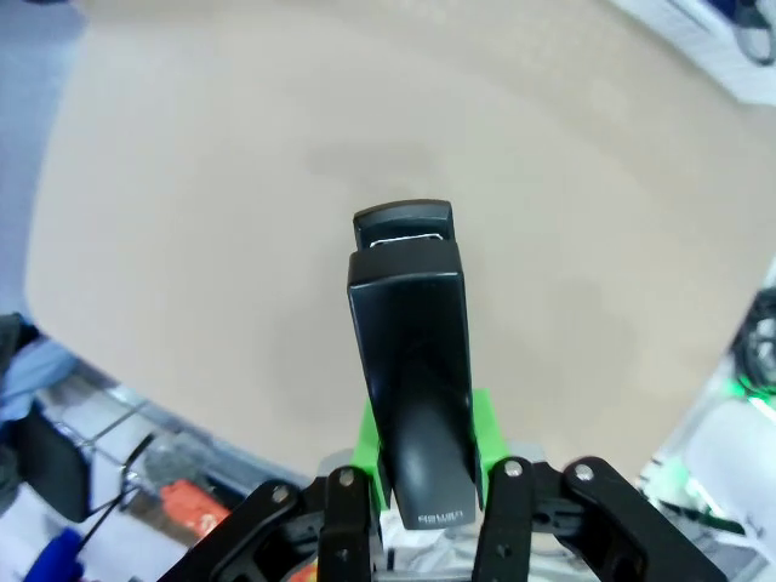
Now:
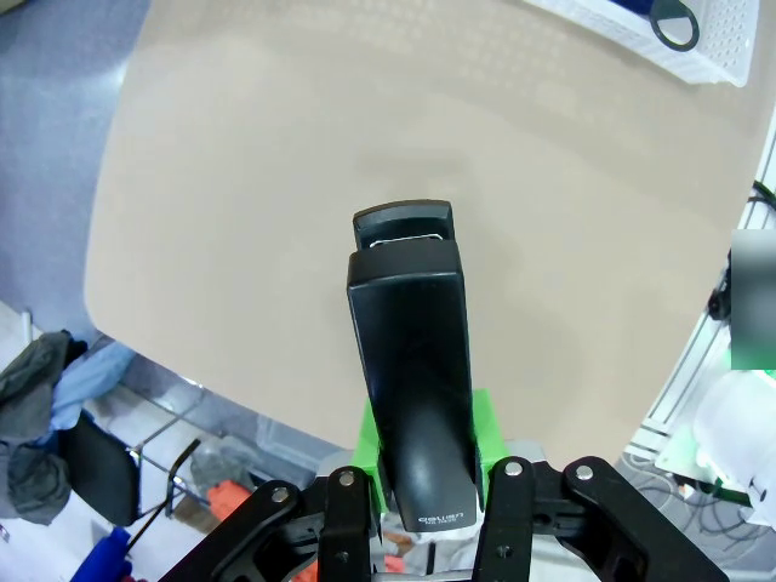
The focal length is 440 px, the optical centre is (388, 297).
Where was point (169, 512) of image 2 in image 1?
[122, 507]
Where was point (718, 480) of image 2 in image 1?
[707, 508]
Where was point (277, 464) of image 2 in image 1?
[234, 465]
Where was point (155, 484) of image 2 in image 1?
[108, 479]
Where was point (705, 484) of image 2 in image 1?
[691, 511]
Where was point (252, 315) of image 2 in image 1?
[223, 330]
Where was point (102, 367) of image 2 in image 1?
[54, 356]
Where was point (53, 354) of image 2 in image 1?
[5, 338]
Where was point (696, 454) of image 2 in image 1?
[686, 482]
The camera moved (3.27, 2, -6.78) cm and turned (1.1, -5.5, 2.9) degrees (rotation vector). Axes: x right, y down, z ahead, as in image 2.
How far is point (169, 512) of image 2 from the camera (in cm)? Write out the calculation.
In image 1: (122, 507)
Lens distortion: too large to triangulate
Depth by eye ≈ 149.1 cm
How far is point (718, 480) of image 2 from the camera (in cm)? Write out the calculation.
In image 1: (707, 508)
Lens distortion: too large to triangulate
Depth by eye ≈ 48.1 cm
